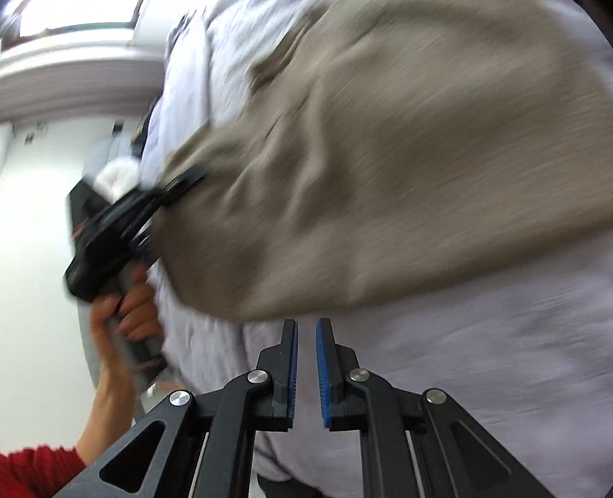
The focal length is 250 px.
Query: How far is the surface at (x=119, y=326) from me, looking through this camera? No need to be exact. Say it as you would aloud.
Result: One hundred fifty-one millimetres.
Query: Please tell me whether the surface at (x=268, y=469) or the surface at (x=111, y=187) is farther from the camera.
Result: The surface at (x=111, y=187).
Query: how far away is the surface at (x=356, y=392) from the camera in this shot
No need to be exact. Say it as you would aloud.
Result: Sixty-three millimetres.
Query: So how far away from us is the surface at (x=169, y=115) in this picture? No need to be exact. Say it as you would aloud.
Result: Six hundred forty-four millimetres.
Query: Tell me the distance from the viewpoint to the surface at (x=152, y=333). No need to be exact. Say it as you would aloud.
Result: One hundred sixty-five millimetres.
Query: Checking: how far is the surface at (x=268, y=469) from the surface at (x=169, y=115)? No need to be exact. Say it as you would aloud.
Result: Nine hundred thirty-nine millimetres.
